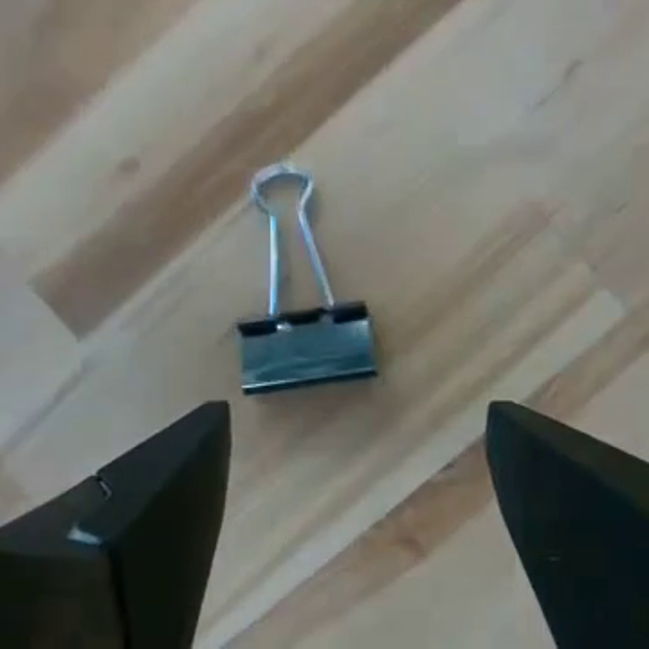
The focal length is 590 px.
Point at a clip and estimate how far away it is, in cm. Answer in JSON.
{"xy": [305, 343], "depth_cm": 15.8}
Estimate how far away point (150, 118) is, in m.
0.157
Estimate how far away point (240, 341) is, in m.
0.161
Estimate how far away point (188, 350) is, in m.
0.163
